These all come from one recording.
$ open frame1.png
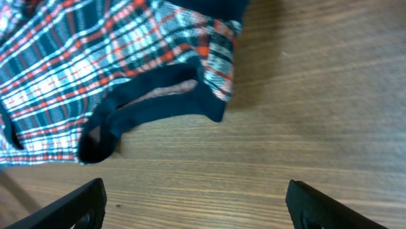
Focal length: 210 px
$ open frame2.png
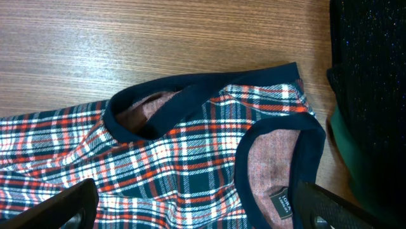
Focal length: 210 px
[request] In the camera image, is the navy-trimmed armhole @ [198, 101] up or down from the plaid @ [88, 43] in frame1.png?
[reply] down
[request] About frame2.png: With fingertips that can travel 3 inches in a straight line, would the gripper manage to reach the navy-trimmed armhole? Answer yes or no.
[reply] No
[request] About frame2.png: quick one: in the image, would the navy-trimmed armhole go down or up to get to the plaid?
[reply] down
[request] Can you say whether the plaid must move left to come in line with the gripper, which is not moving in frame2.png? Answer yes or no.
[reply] No
